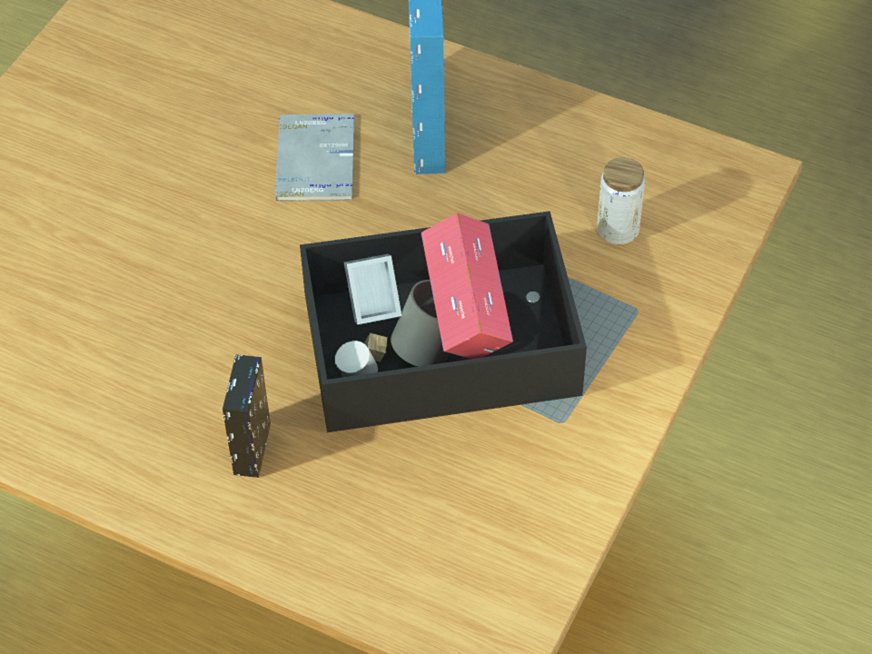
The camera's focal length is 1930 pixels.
(1) Give me the depth of the point at (350, 176).
A) 3.1 meters
B) 6.8 meters
Solution: A) 3.1 meters
(2) At what distance from the camera does the block seen at (376, 346) appear?
A) 0.9 meters
B) 1.6 meters
C) 0.5 meters
D) 2.9 meters
Solution: D) 2.9 meters
(3) Can you see whether the book seen at (315, 157) or the point at (391, 615) is farther from the camera?
A) the point at (391, 615)
B) the book seen at (315, 157)
Solution: B) the book seen at (315, 157)
(4) Q: distance between the box seen at (466, 287) and the block seen at (376, 346)?
A) 0.1 meters
B) 0.2 meters
C) 0.4 meters
Solution: B) 0.2 meters
(5) If I'm looking through this camera, how far away is the point at (697, 228)?
A) 3.0 meters
B) 2.1 meters
Solution: A) 3.0 meters
(6) How much distance separates the camera from the box seen at (466, 287)?
A) 5.2 meters
B) 2.7 meters
Solution: B) 2.7 meters
(7) How far from the camera would you say the point at (863, 168) is?
A) 3.9 meters
B) 2.0 meters
Solution: A) 3.9 meters
